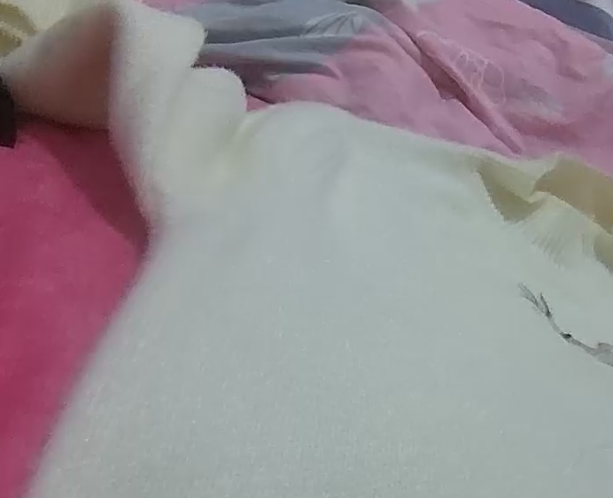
Judging from the image, how far is the spot at pixel [417, 165] from the spot at pixel [466, 105]? I need it in mm. 141 mm
Does the spot at pixel [258, 95] lie beyond 1000 mm of the camera? no
In terms of distance to the camera, which is greater: the spot at pixel [422, 66] or the spot at pixel [461, 177]? the spot at pixel [422, 66]
